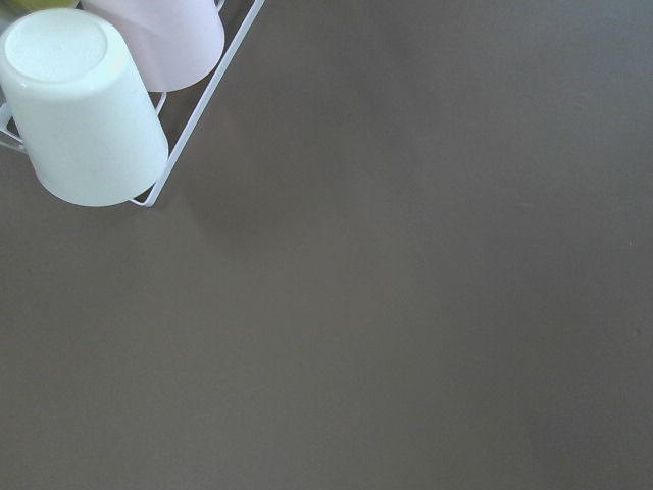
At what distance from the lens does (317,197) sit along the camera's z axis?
370 millimetres

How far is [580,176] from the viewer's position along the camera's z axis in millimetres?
367

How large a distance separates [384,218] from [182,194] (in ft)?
0.522

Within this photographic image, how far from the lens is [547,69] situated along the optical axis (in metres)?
0.369

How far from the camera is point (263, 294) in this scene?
36.9cm

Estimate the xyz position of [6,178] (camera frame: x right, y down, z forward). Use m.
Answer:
(-0.254, -0.055, 0.375)

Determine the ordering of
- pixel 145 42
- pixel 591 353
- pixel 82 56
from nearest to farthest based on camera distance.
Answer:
pixel 82 56 < pixel 145 42 < pixel 591 353

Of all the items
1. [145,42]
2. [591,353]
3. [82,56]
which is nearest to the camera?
[82,56]

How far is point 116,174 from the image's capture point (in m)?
0.271

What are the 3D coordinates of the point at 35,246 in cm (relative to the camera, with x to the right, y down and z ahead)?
(-23.0, -0.1, 37.4)

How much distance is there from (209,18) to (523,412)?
0.351m

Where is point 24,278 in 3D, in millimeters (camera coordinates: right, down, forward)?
(-238, 24, 374)

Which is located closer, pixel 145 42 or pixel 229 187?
pixel 145 42

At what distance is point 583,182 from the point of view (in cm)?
36.7

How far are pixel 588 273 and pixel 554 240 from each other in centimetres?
3.6

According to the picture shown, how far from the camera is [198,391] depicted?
369 millimetres

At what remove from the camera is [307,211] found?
1.214ft

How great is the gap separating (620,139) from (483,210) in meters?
0.120

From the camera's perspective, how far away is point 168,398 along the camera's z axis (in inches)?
14.54

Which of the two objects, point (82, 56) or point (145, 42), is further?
point (145, 42)

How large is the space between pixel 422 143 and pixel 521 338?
0.553ft

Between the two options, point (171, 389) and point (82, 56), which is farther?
point (171, 389)

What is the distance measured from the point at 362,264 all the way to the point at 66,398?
25.4 centimetres
